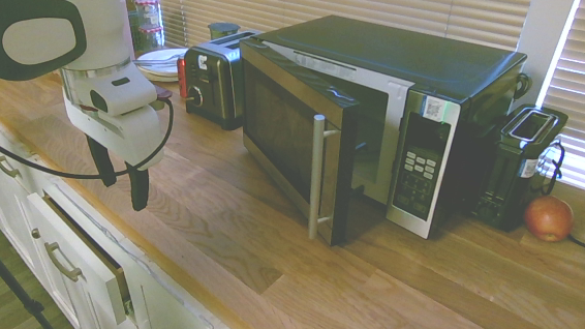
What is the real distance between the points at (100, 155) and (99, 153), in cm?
0.4
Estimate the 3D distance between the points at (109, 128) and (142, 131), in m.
0.07
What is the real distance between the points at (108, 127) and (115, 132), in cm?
1.7
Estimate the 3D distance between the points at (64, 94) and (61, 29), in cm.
19.5
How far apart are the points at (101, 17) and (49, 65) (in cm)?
8.4
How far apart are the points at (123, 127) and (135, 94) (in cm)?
4.2
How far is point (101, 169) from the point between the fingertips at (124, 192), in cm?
5.1
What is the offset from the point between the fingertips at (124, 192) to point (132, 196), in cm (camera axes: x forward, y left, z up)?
-4.6, -2.9, 0.1
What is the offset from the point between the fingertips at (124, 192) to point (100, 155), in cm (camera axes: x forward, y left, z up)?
-0.9, 3.3, 5.8
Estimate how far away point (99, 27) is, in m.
0.46
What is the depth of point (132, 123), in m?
0.49
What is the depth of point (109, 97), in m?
0.47
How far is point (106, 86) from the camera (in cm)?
48.3
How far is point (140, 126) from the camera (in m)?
0.49
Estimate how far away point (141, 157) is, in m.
0.50
